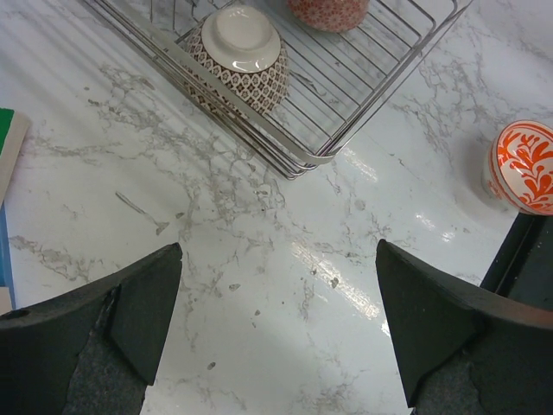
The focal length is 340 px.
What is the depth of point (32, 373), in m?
0.06
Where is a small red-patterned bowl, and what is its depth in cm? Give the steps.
Position in the image: (337, 16)
Edges: (295, 16), (365, 16)
Size in the image = 365 - 295 = 70 px
Actual size ≈ 8.4 cm
Depth = focal length × actual size / size in the image = 340 × 8.4 / 70 = 40.8 cm
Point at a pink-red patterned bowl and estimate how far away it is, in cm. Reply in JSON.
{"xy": [517, 176], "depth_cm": 42.5}
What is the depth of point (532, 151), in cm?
41.7
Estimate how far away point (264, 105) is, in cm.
34.2
